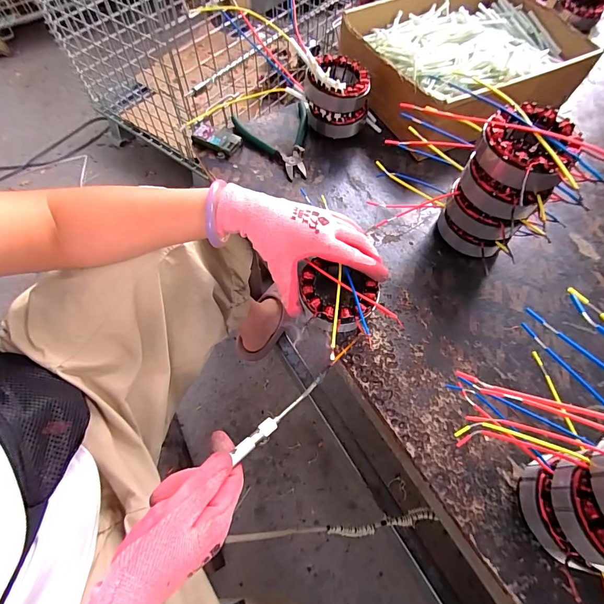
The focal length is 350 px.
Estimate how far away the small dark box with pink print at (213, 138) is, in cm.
51.8
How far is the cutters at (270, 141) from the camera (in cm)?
52.3
